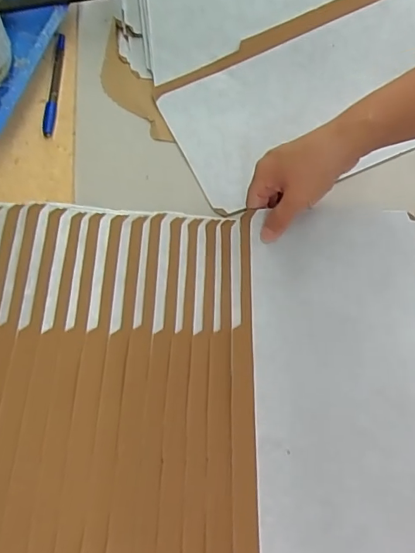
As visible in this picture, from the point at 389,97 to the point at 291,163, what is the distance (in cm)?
8.9

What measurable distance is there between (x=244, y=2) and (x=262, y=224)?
0.890ft

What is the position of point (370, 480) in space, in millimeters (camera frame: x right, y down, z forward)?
(126, 157, 357)

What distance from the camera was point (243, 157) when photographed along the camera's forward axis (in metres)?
0.488

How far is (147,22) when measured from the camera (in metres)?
0.509

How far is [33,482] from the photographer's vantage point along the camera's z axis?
0.344m

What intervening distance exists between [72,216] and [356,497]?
334 mm

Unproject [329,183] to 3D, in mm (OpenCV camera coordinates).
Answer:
(101, -78, 381)

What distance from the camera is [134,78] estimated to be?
0.521 m

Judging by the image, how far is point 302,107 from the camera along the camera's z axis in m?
0.506

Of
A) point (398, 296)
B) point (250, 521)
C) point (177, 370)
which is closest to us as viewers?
point (250, 521)

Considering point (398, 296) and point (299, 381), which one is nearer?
point (299, 381)

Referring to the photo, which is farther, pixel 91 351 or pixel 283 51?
pixel 283 51

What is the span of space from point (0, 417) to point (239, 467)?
0.186 m

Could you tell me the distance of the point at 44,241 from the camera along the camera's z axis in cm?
42.0

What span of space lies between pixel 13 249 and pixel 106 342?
4.88 inches

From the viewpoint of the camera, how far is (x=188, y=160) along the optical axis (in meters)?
0.485

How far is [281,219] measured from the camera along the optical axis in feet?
1.351

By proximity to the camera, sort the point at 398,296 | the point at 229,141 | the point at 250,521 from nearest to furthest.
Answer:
the point at 250,521, the point at 398,296, the point at 229,141

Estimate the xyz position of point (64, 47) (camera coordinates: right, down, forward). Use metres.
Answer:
(-0.165, -0.265, 0.539)

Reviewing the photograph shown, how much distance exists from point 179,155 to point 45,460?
0.309m

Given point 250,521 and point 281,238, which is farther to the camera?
point 281,238

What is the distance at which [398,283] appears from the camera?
16.80 inches
